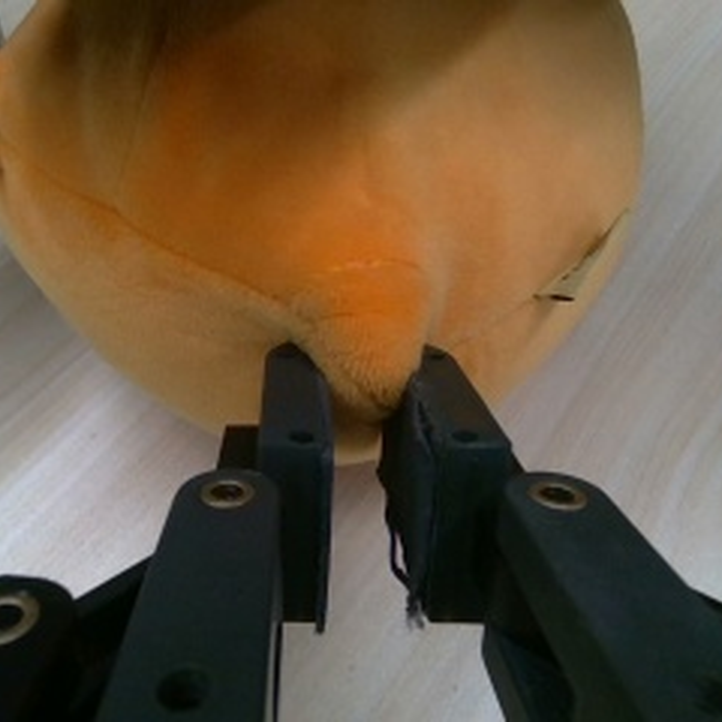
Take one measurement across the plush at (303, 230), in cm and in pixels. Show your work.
Actual size ≈ 12.2 cm
Edges: (4, 230), (624, 230)
Apparent size = 624 − 4 = 620 px
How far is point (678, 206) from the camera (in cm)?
21.5
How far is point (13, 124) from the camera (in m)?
0.107
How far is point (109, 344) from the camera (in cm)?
12.0
